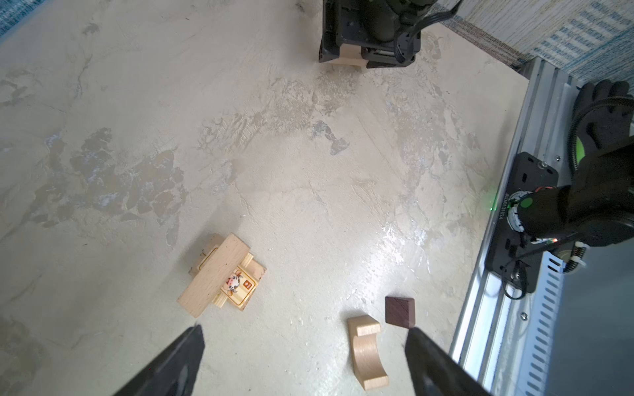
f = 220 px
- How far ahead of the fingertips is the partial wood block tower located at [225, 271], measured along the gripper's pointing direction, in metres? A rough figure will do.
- approx. 0.10 metres
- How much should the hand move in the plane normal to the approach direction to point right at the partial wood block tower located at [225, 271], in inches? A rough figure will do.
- 3 inches to the left, 3 inches down
